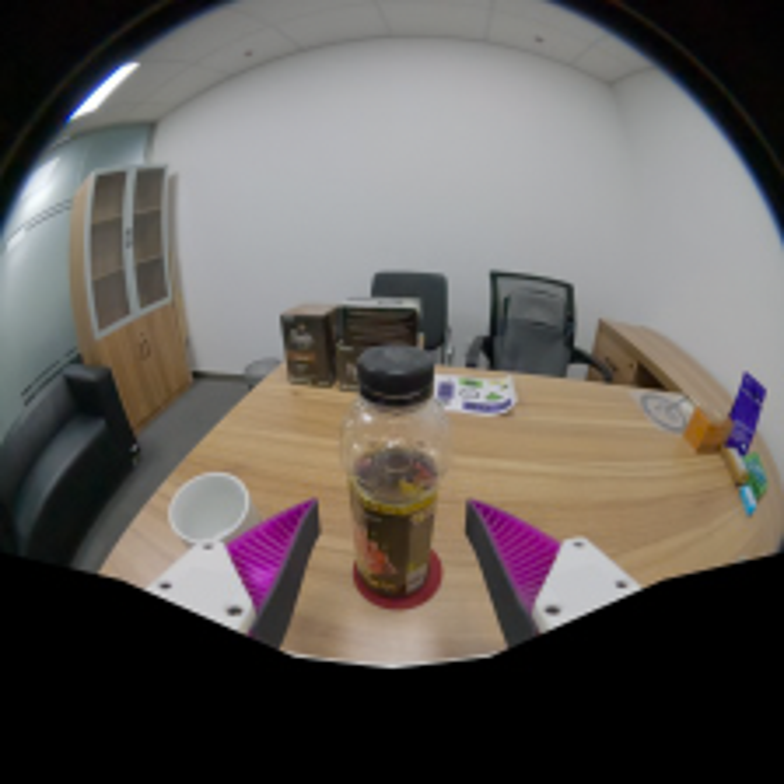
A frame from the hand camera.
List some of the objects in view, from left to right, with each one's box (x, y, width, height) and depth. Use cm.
white bowl: [168, 472, 91, 70], 25.9 cm
brown box: [280, 304, 56, 84], 55.6 cm
brown box: [336, 343, 32, 49], 55.5 cm
plastic bottle: [343, 346, 109, 252], 15.3 cm
red round coaster: [354, 550, 87, 59], 25.8 cm
black mesh office chair: [371, 270, 81, 94], 142.0 cm
black mesh office chair: [466, 270, 146, 112], 116.9 cm
wooden cabinet: [588, 318, 80, 70], 111.2 cm

